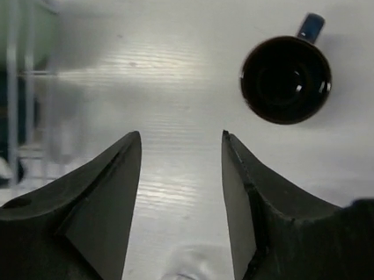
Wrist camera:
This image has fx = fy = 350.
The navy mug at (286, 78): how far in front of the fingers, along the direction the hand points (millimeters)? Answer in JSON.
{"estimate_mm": 135}
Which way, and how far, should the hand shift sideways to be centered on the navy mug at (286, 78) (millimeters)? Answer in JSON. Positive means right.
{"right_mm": 90}
